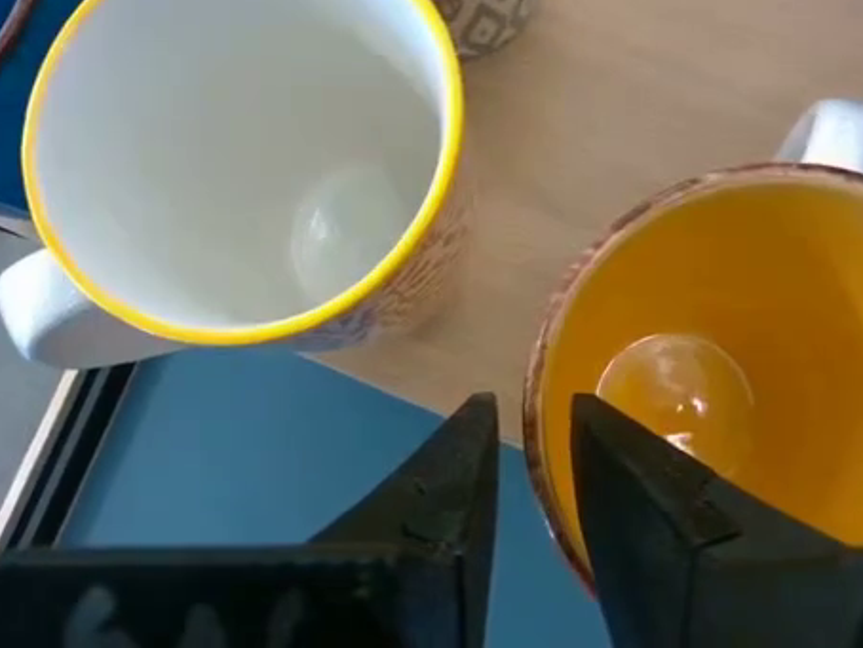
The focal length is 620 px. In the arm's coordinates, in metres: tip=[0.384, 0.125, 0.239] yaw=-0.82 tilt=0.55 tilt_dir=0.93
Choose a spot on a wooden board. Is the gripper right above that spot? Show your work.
Wooden board: pixel (670, 61)
Going straight down, the gripper lands at: (543, 425)
Gap right in the picture ≈ 0.047 m
Gap up in the picture ≈ 0.123 m
Picture right, in the arm's axes = (cos(yaw), sin(yaw)) = (cos(-0.82), sin(-0.82)) = (0.682, -0.731)
Picture up, in the arm's axes = (-sin(yaw), cos(yaw)) = (0.731, 0.682)
Move = gap right * picture right + gap up * picture up = 0.047 * (0.682, -0.731) + 0.123 * (0.731, 0.682) = (0.122, 0.050) m
Target = tip + move = (0.384, 0.125) + (0.122, 0.050) = (0.506, 0.175) m
Distance to move = sqrt(0.122^2 + 0.050^2) = 0.132 m
Lined up (within 0.02 m)? 0.132 >= 0.02, so no
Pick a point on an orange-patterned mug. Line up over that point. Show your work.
Orange-patterned mug: pixel (242, 141)
Going straight down, the gripper lands at: (543, 425)
Gap right in the picture ≈ -0.070 m
Gap up in the picture ≈ 0.066 m
Picture right, in the arm's axes = (cos(yaw), sin(yaw)) = (cos(-0.82), sin(-0.82)) = (0.682, -0.731)
Picture up, in the arm's axes = (-sin(yaw), cos(yaw)) = (0.731, 0.682)
Move = gap right * picture right + gap up * picture up = -0.070 * (0.682, -0.731) + 0.066 * (0.731, 0.682) = (0.001, 0.096) m
Target = tip + move = (0.384, 0.125) + (0.001, 0.096) = (0.385, 0.221) m
Distance to move = sqrt(0.001^2 + 0.096^2) = 0.096 m
Lined up before moving (within 0.02 m)? 0.096 >= 0.02, so no
